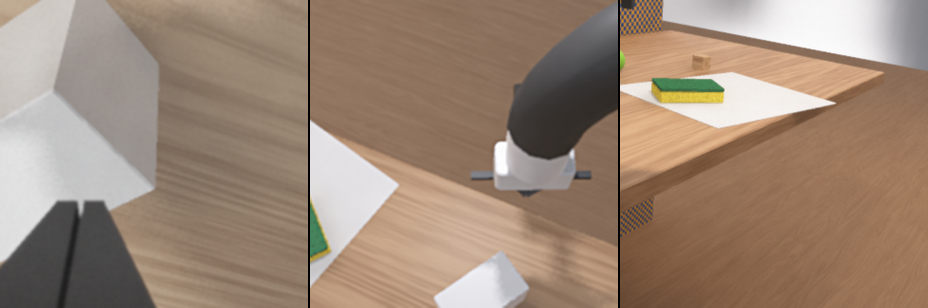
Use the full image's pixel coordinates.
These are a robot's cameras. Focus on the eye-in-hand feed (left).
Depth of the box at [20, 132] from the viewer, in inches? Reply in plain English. Looking through the camera, the box at [20, 132] is about 8.1 inches away.
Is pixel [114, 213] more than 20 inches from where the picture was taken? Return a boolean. false
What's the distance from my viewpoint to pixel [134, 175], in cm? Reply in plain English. Relative to the camera, pixel [134, 175] sits at a depth of 21.9 centimetres.
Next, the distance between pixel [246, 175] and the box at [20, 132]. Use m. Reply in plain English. The vector from pixel [246, 175] to the box at [20, 132] has a length of 0.167 metres.
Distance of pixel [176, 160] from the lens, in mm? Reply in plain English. The distance from the camera to pixel [176, 160] is 331 millimetres.
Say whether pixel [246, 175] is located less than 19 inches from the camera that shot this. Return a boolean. true
